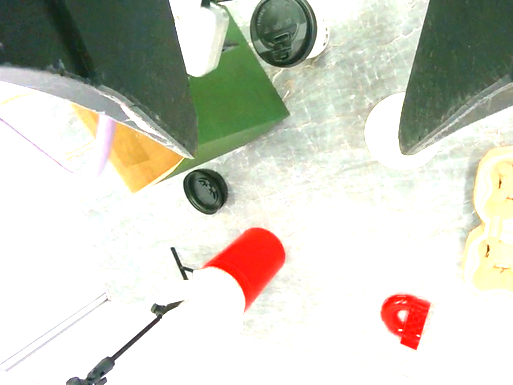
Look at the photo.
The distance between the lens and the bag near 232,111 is 440 mm.
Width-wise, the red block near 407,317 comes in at 79 mm.
